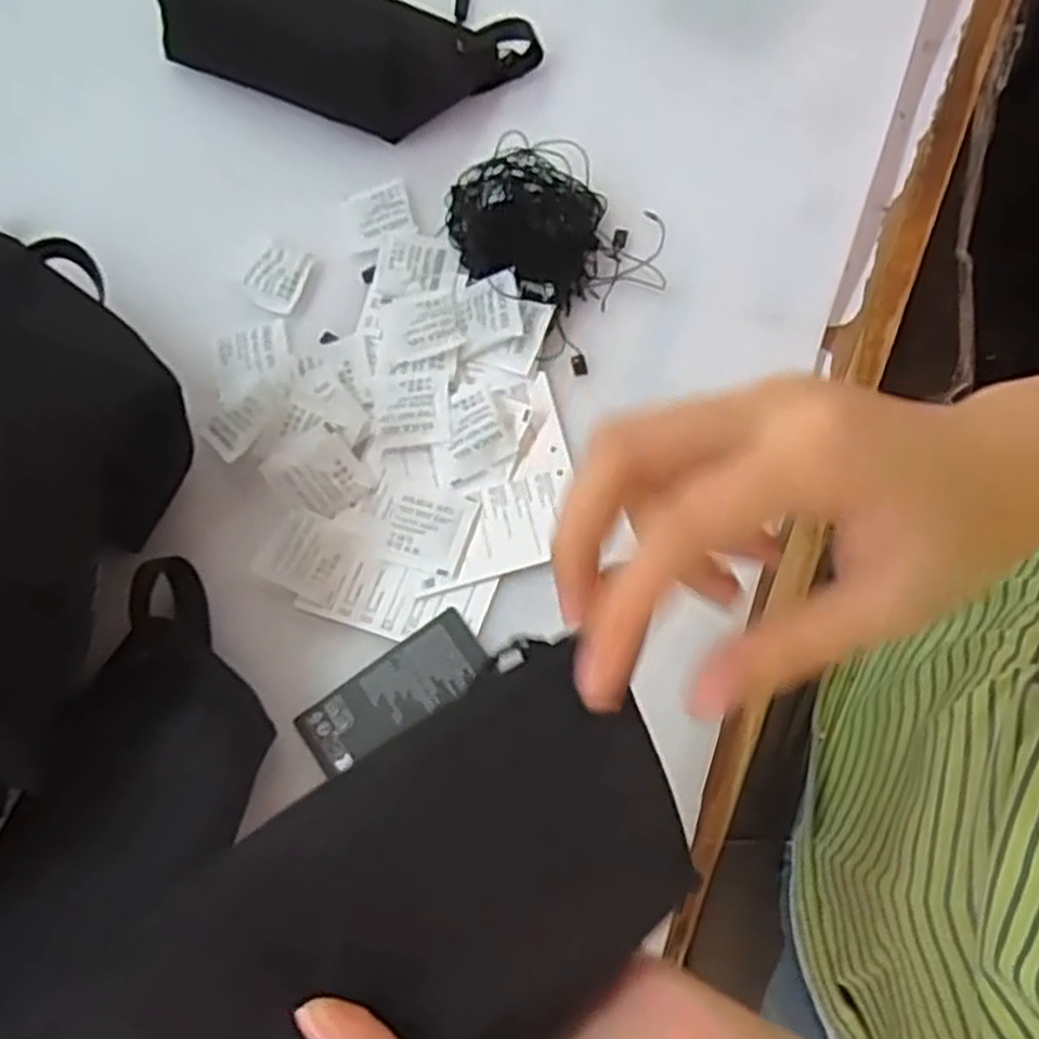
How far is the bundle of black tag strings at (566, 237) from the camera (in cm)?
44.6
